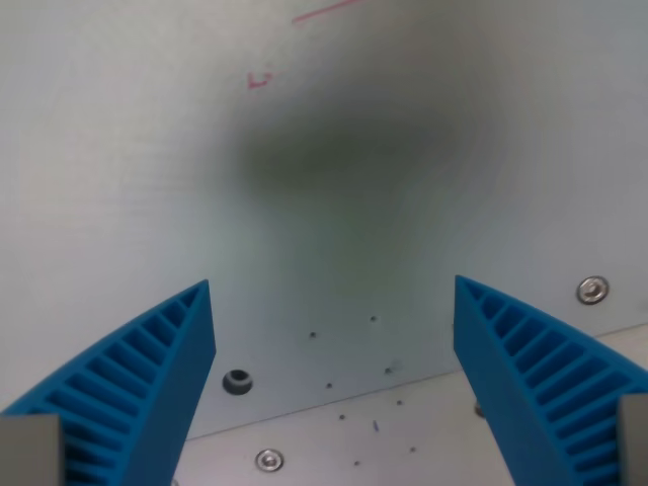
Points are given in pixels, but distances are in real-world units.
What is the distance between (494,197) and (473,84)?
6.1 centimetres

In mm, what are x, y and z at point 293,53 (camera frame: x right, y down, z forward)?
(-16, -98, 297)

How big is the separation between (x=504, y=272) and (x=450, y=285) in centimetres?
3.1

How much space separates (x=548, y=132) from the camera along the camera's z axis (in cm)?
31.6

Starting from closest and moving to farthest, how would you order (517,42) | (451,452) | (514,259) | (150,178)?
(517,42) < (150,178) < (514,259) < (451,452)

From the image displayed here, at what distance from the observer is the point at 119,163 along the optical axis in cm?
31.7

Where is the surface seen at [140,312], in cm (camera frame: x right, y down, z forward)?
(-10.6, 3.2, 35.3)

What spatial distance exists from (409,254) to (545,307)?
0.087m

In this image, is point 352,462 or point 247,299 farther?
point 352,462

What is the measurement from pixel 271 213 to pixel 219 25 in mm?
96

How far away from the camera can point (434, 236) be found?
0.338 m

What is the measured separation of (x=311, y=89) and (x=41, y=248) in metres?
0.169

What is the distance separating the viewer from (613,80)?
30.6 centimetres

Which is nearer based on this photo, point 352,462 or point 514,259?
point 514,259

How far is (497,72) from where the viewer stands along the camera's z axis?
0.303m

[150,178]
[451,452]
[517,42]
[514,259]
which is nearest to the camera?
[517,42]

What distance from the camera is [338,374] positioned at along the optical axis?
0.372 m

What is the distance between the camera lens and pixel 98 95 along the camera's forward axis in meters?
0.303

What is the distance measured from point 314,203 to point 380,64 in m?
0.078

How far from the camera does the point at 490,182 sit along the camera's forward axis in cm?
32.6

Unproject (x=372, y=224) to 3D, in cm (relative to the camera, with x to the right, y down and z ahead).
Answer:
(2.5, -1.8, 33.4)

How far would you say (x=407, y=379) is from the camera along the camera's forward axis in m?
0.374

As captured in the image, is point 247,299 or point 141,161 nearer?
point 141,161
